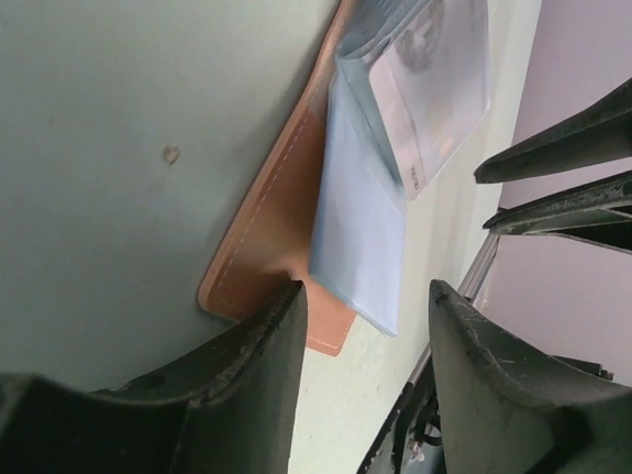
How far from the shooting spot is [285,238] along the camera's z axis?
0.140m

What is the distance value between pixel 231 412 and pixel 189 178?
0.052 m

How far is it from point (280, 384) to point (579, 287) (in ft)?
2.234

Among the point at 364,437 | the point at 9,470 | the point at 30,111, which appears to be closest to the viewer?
the point at 9,470

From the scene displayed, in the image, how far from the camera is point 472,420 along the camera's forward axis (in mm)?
82

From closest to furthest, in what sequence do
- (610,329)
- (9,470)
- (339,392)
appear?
1. (9,470)
2. (339,392)
3. (610,329)

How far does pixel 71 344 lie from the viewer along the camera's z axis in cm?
9.0

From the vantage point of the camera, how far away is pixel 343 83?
13.7 centimetres

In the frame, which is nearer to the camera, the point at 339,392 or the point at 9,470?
the point at 9,470

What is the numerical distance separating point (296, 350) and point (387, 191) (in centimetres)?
7.5

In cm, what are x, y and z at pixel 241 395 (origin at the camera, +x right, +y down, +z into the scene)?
(-1.2, 2.5, 7.7)

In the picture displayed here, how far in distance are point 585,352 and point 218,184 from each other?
760 millimetres

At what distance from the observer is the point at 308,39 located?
12.7 centimetres

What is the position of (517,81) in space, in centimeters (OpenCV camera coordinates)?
(21.0, -16.2, 47.0)

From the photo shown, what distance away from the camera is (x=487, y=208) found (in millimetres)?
513

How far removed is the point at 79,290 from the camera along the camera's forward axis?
0.088 m

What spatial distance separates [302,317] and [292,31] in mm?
78

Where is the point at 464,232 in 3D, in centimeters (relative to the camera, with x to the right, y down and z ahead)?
(13.6, -0.4, 42.0)

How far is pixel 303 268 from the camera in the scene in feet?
0.509

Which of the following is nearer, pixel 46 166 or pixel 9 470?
pixel 9 470

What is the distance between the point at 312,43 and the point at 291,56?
10mm

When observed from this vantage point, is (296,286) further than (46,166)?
Yes

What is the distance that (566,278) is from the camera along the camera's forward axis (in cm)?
66.4
